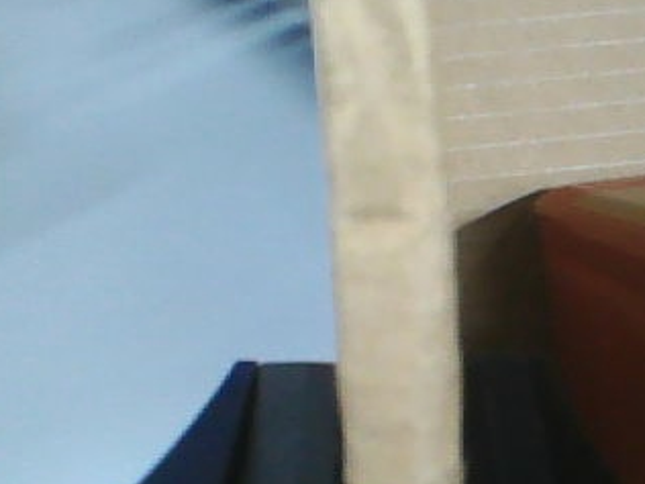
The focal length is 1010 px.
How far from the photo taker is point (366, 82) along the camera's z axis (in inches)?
3.13

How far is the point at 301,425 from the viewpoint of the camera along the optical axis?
0.10 m

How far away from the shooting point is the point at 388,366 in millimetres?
82

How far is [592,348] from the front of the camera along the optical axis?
18.8cm

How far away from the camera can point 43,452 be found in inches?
45.68

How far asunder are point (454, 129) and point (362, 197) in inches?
6.38

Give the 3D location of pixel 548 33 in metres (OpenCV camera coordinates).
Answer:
(0.054, -0.050, 0.235)

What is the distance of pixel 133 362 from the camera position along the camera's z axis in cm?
120.3

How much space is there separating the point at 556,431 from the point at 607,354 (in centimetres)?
8.4

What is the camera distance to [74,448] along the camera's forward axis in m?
1.17

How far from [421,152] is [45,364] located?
3.588 feet

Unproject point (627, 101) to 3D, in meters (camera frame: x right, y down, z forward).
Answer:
(0.074, -0.034, 0.238)

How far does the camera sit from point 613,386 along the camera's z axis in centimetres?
17.7

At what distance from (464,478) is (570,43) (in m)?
0.17

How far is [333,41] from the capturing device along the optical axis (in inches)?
3.11

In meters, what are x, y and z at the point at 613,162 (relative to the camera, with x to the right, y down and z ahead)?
(0.056, -0.015, 0.193)
